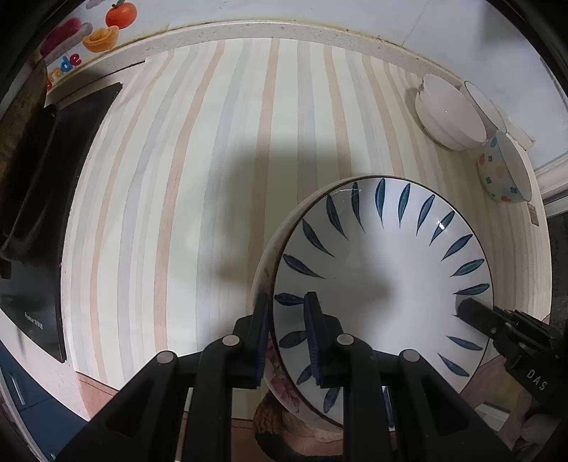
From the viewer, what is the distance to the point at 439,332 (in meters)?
0.143

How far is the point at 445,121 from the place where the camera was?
18.9 centimetres

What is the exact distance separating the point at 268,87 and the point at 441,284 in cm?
28.6

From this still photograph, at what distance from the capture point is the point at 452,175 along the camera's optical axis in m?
0.231

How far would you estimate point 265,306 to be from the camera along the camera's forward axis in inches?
3.69

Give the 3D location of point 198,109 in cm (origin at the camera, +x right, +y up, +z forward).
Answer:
(-10.2, 15.2, 21.0)

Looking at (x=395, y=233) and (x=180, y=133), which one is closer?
(x=395, y=233)

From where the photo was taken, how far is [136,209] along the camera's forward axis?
18.7 cm

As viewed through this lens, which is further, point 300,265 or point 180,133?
point 180,133

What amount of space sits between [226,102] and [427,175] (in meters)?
0.265

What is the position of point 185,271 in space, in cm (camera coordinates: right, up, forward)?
(-9.1, -3.0, 18.4)

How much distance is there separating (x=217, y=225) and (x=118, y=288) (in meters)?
0.129

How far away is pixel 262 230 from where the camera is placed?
0.197m

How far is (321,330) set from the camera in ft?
0.254

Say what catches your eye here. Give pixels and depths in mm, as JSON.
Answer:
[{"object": "blue-leaf plate", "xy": [383, 284], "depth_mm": 165}]

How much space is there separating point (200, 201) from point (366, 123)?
0.690ft

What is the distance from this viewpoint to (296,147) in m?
0.211
